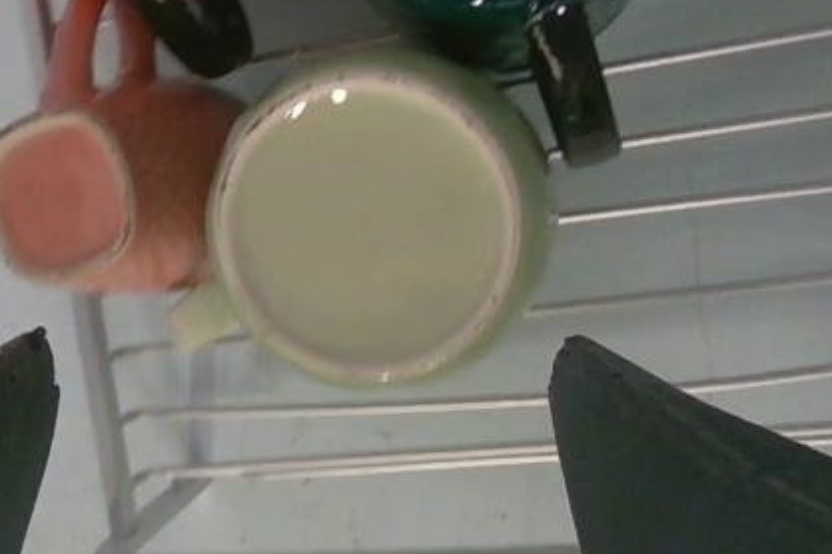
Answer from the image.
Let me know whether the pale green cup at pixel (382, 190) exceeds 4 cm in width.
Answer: yes
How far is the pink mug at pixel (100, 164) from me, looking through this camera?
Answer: 21.3 cm
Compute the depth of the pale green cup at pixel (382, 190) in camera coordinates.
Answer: 19.6 cm
